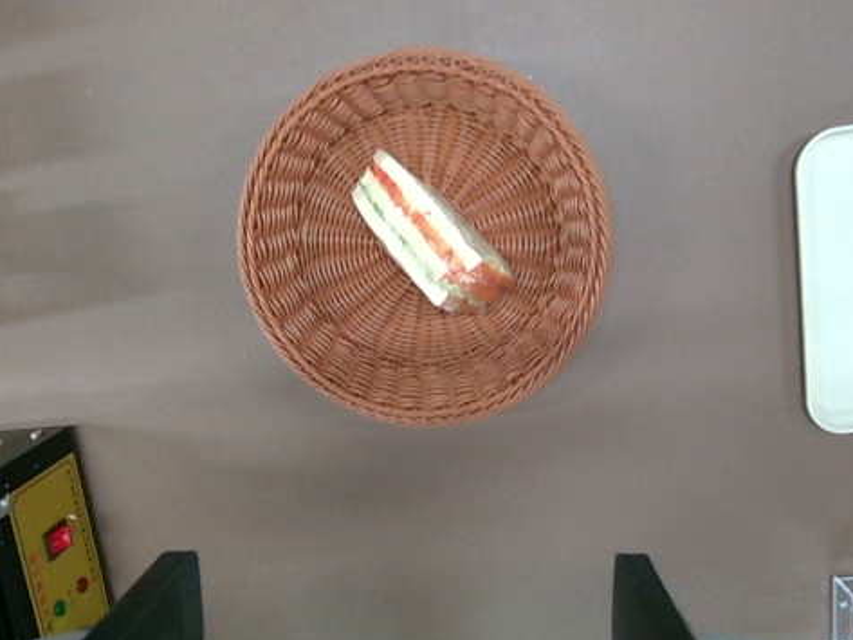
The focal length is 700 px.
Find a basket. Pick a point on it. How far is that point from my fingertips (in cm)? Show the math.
Where the fingertips would meet: at (412, 563), depth ≈ 16.3 cm
Basket: at (296, 330), depth ≈ 58.2 cm
Ahead = object depth − fingertip depth = 58.2 − 16.3 = 41.9 cm
Right of the fingertips ≈ -12.8 cm
Down from the fingertips ≈ -5.9 cm
Distance = √(ahead² + right² + down²) = √(41.9² + (-12.8)² + (-5.9)²) = 44.2 cm
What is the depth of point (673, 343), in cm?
61.7
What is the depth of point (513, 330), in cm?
60.0
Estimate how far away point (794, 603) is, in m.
0.671
